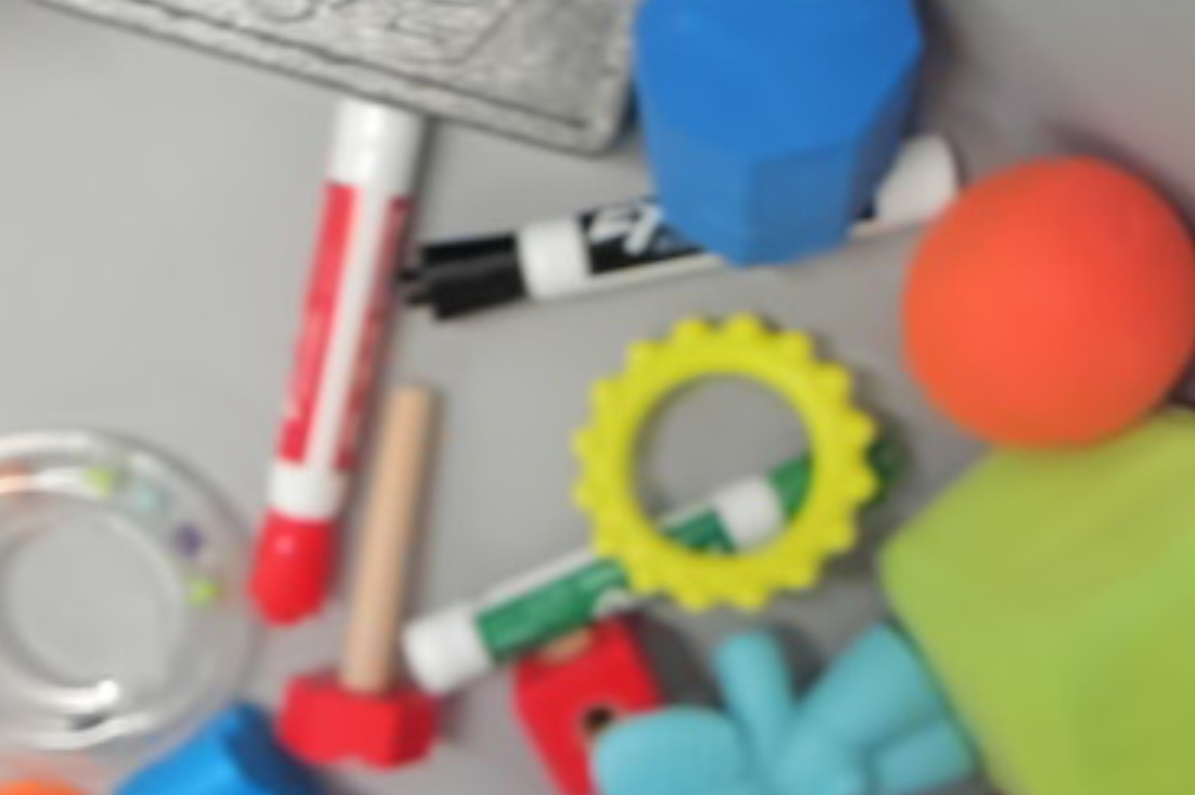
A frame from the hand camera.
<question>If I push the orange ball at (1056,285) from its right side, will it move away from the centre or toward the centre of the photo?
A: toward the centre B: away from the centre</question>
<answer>A: toward the centre</answer>
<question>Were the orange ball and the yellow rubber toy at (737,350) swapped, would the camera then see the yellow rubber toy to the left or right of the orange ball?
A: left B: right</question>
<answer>B: right</answer>
